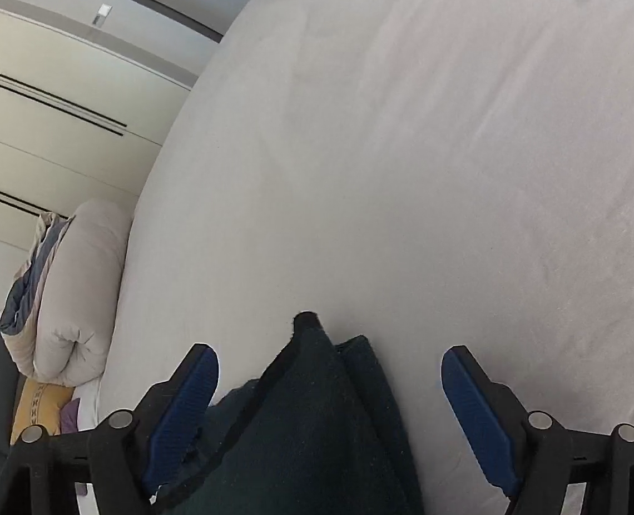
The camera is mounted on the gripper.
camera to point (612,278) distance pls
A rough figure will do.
Roughly 9 cm.
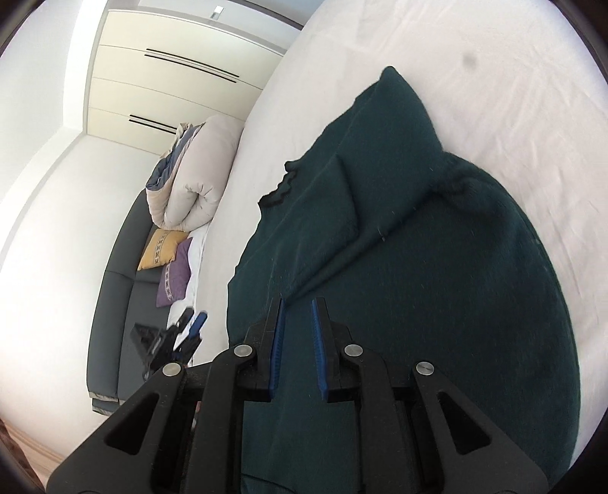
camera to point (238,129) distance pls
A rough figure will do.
Roughly 127 cm.
